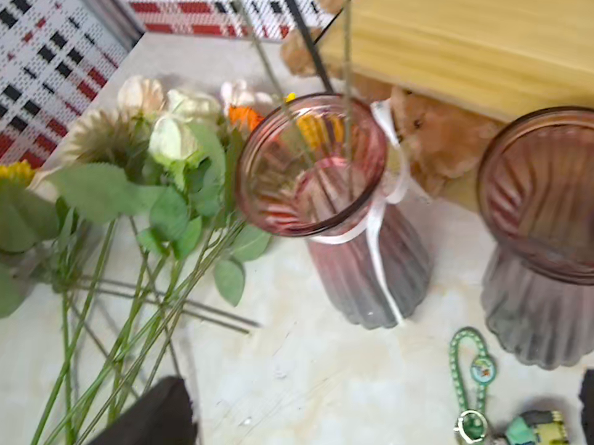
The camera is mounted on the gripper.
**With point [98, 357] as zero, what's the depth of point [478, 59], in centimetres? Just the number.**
-24.6

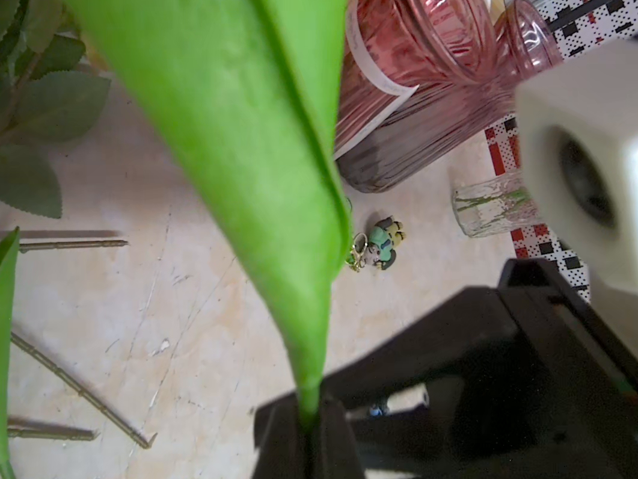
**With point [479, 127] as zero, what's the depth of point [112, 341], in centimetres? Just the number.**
-9.4

